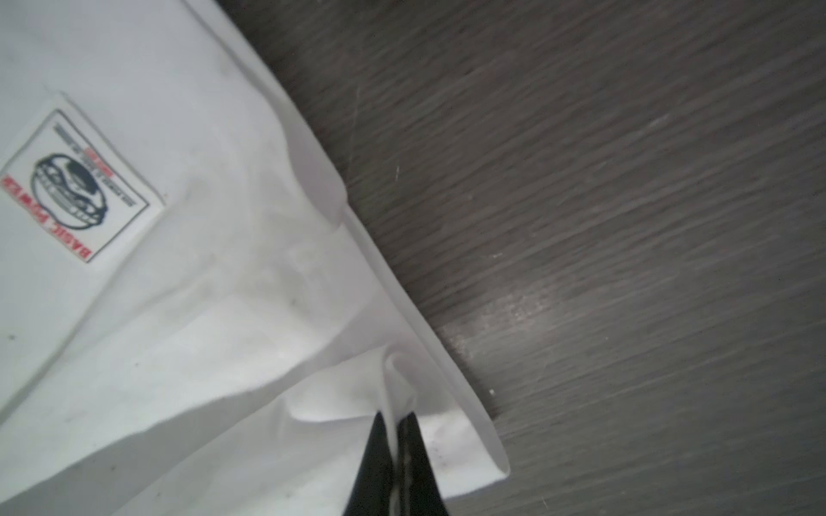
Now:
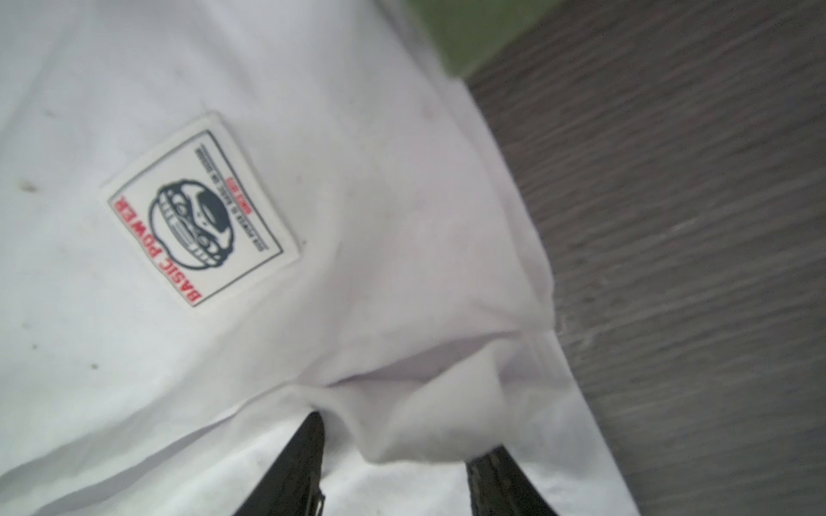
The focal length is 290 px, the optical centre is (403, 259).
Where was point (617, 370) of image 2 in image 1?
[605, 263]
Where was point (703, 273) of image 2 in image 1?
[675, 165]
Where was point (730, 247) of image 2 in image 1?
[697, 139]
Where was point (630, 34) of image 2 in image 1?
out of view
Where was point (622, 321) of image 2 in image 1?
[608, 216]
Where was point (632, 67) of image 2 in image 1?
out of view
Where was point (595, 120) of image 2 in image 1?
[581, 25]
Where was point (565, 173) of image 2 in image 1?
[557, 76]
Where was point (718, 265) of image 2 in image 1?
[687, 157]
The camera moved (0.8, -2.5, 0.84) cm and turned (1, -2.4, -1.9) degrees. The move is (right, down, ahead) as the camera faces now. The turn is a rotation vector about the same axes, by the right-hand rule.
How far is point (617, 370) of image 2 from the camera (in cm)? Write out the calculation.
Match in image 1: (605, 263)
Lens distortion: small
Corrected for the turn = (605, 263) rotated by (-1, 2.4, 1.9) degrees = (623, 275)
Disparity in y = 275 - 370 = -95 px
Pixels from centre = 275 - 259 = 16 px
Depth = (focal length × move down - pixels from centre × move ahead) / disparity = (290 × (-2.5) - 16 × 0.84) / (-95) = (-725 - 13.44) / (-95) = -738.44 / (-95) = 7.8 cm
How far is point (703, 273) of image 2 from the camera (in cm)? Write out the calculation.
Match in image 1: (675, 165)
Lens distortion: small
Corrected for the turn = (675, 165) rotated by (-1, 2.4, 1.9) degrees = (700, 176)
Disparity in y = 176 - 273 = -97 px
Pixels from centre = 176 - 259 = -83 px
Depth = (focal length × move down - pixels from centre × move ahead) / disparity = (290 × (-2.5) - (-83) × 0.84) / (-97) = (-725 - (-69.72)) / (-97) = -655.28 / (-97) = 6.8 cm
